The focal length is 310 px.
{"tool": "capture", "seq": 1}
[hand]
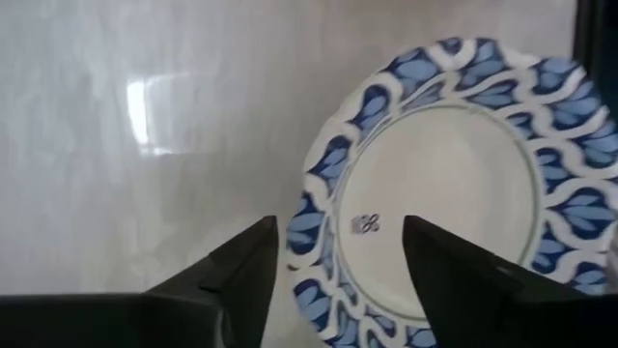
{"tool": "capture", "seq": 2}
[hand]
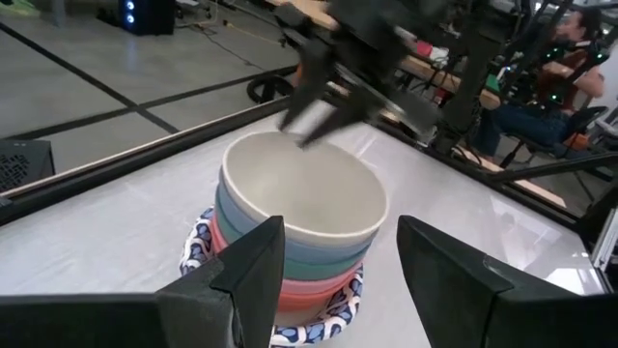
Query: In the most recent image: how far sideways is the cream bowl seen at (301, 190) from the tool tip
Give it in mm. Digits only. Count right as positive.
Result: -21
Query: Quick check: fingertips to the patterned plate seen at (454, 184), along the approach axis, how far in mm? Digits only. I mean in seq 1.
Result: 71
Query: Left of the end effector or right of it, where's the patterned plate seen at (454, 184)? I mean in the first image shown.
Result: right
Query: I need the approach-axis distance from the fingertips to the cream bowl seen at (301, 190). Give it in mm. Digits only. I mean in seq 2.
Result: 189
